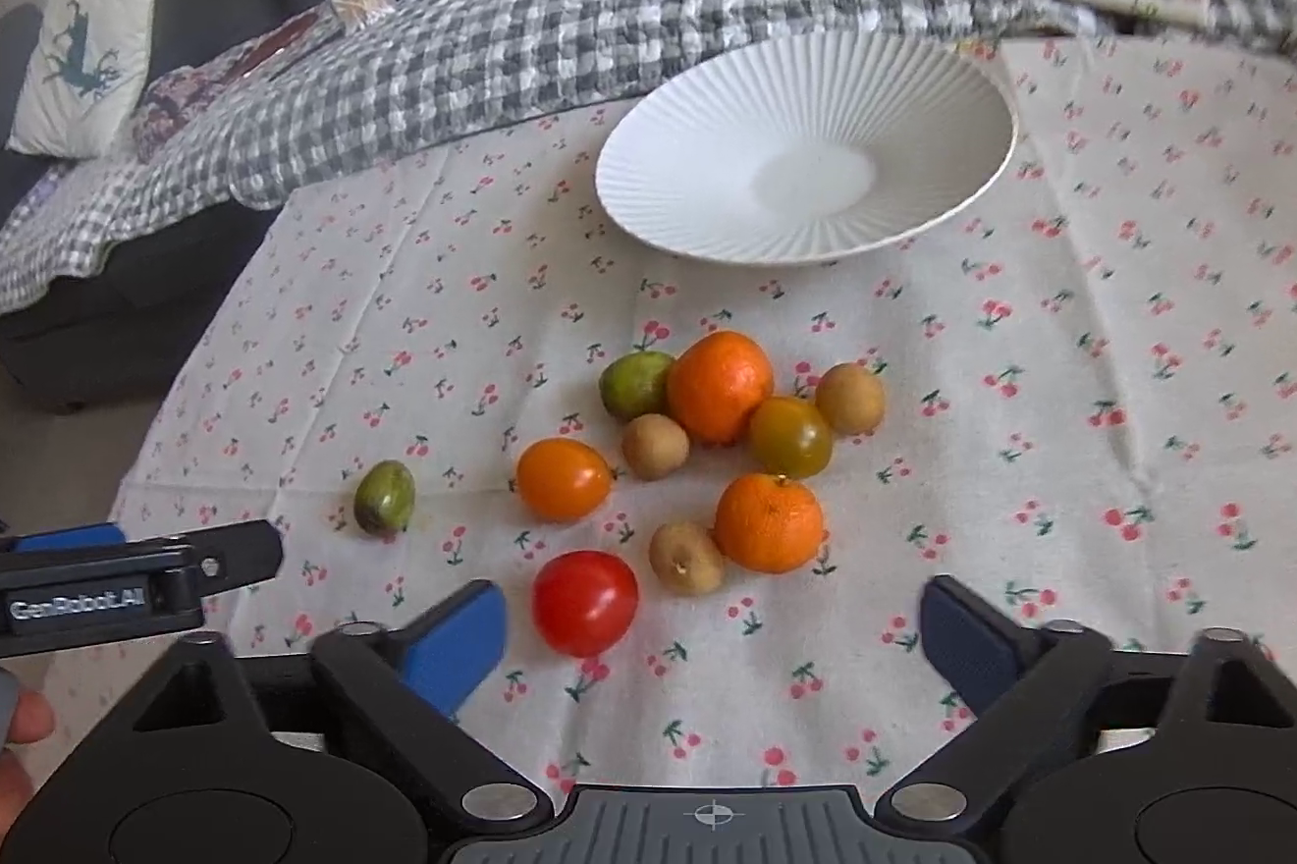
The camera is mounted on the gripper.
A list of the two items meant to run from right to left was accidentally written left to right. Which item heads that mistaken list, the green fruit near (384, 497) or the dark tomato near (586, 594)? the green fruit
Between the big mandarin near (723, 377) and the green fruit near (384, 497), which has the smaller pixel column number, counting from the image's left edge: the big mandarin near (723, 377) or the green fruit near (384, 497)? the green fruit
